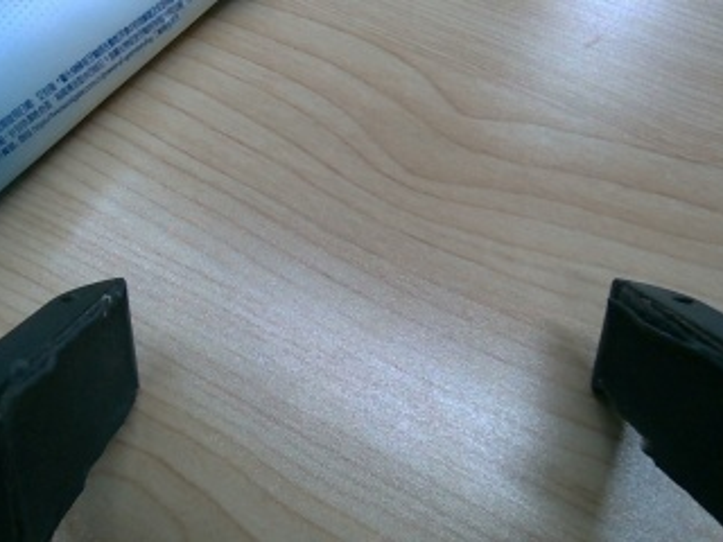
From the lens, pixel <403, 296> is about 108 mm away.
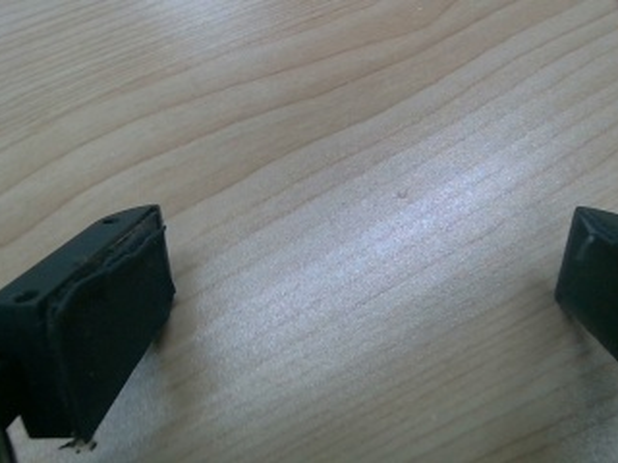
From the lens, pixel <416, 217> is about 107 mm away.
